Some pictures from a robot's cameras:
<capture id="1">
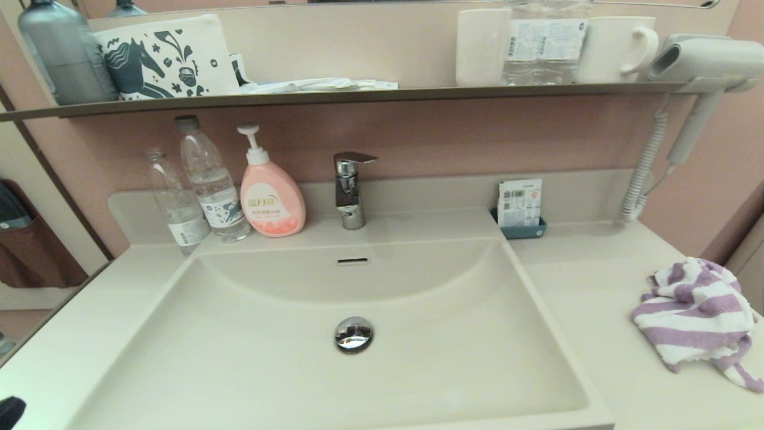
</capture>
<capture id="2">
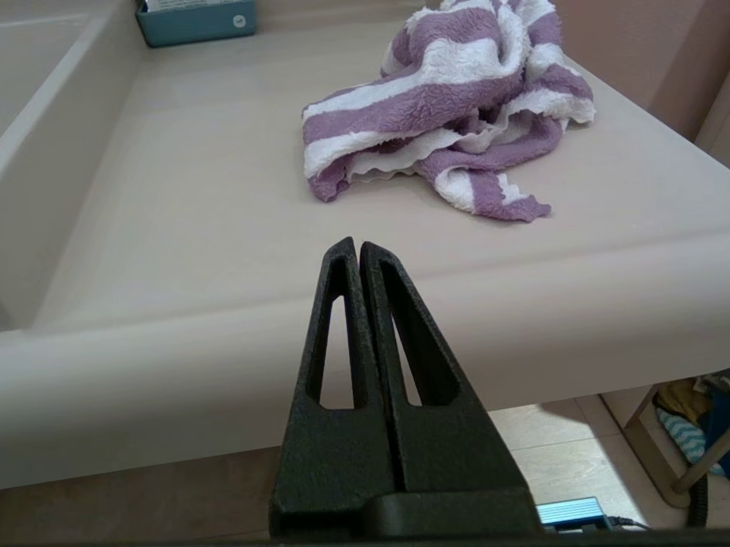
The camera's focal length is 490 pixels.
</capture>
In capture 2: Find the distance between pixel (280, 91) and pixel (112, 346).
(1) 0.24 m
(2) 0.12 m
1
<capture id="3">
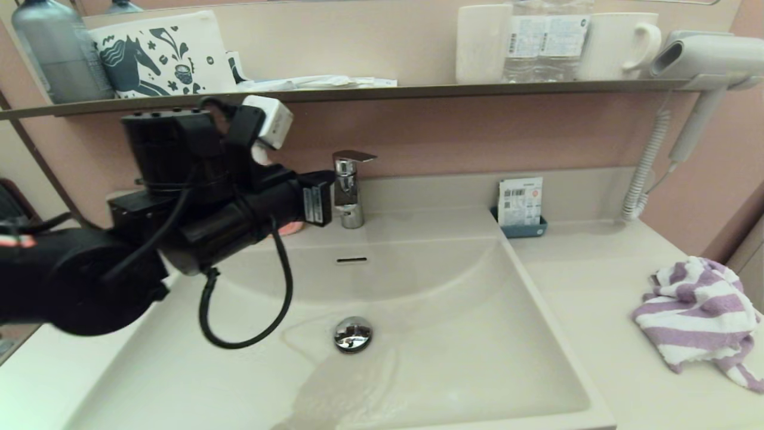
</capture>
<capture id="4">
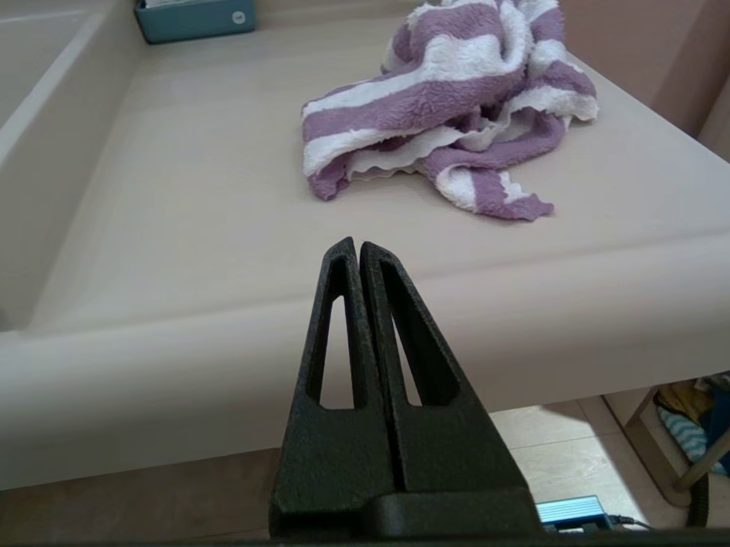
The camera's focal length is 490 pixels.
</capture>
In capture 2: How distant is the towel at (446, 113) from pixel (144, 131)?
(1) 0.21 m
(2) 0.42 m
1
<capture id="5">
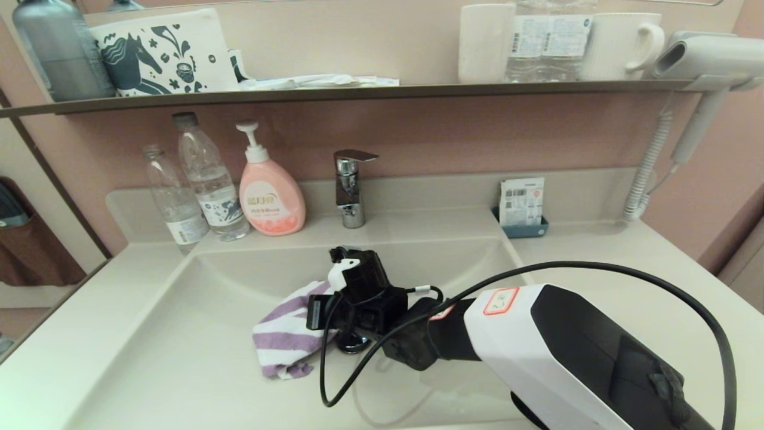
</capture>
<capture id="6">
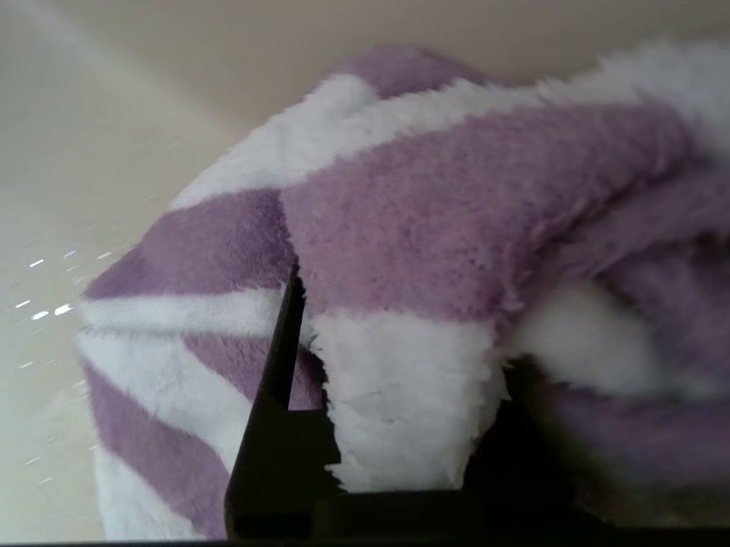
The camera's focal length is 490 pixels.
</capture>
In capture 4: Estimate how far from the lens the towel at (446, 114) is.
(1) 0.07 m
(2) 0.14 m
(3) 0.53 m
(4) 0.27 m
4
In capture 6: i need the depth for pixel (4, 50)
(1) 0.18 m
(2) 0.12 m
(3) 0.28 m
1
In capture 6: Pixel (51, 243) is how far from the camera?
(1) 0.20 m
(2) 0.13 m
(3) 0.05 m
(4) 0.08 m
1
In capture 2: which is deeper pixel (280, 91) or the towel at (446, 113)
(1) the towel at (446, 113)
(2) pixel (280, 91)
2
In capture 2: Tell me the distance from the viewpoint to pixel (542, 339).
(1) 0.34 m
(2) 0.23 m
2
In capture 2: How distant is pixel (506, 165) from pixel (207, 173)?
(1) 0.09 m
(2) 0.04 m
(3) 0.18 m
3
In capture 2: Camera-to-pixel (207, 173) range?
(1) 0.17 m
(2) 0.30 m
2
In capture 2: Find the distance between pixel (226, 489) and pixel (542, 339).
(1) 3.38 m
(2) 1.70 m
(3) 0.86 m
3
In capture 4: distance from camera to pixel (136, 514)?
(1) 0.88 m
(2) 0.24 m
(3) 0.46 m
1
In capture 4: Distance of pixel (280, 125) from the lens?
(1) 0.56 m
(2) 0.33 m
2
